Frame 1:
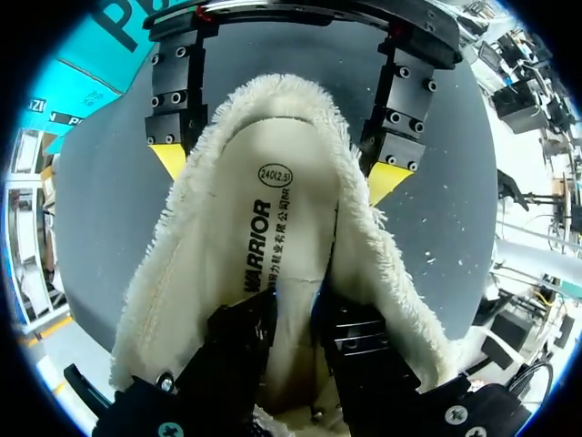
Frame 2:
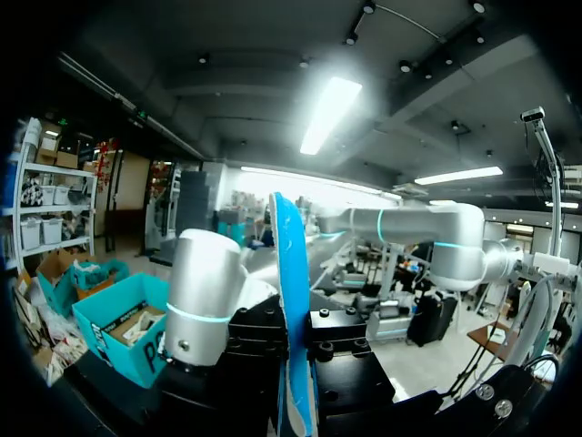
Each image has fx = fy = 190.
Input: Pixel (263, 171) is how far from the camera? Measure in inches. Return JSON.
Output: {"value_in": 196.5}
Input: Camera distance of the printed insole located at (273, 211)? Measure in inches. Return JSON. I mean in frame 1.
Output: {"value_in": 3.8}
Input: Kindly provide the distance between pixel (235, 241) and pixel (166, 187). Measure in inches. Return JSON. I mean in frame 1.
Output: {"value_in": 2.8}
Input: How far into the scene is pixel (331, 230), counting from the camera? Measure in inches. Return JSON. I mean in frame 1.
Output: {"value_in": 3.7}
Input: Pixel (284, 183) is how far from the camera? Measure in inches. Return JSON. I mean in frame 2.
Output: {"value_in": 198.3}
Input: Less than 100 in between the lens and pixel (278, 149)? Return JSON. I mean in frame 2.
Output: {"value": false}
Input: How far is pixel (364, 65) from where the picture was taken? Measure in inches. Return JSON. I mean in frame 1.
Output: {"value_in": 4.2}
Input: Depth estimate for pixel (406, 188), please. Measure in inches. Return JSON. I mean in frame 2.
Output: {"value_in": 164.4}
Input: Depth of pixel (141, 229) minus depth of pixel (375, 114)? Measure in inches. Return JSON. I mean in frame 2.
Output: {"value_in": 48.0}
